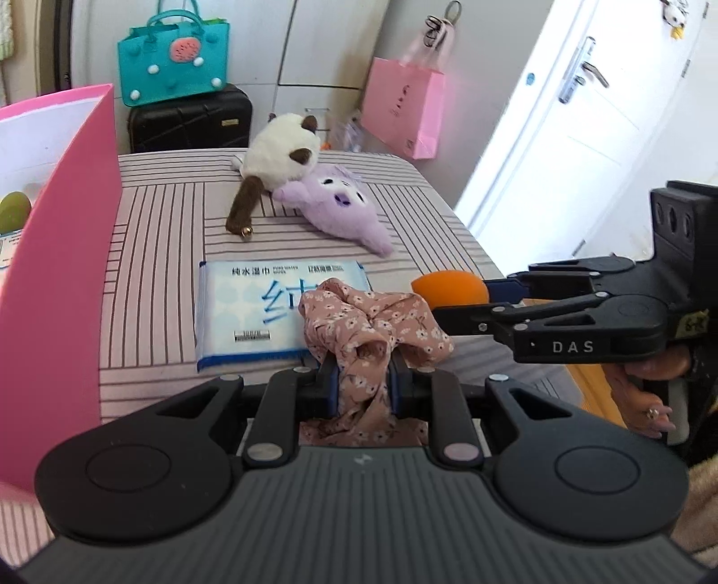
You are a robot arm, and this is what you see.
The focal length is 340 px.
**Is the distance from the camera to the spot at (456, 232) greater than the distance to the spot at (208, 42)?**
Nope.

**I need to know if the spot at (606, 219) is closer than 60 cm to the camera.**
Nope.

**For this image, determine the depth of the spot at (497, 108). Tell me briefly.**
69.2 cm or so.

**Looking at this photo, would you say the spot at (447, 252) is nearer to the camera than the spot at (360, 338)?**
Nope.

**Estimate the distance from the camera to the spot at (288, 67). Answer in a sentence.**
It's roughly 95.5 cm from the lens.

**Determine the distance from the spot at (456, 232) to the spot at (288, 67). Answer in a sentence.**
It comes to 95.2 cm.

**I'd like to know the distance between the spot at (606, 219) and the spot at (497, 108). Tell me briefly.**
approx 104.9 cm

**dist the spot at (447, 252) to the spot at (208, 42)? Answer in a sentence.**
It comes to 79.1 cm.

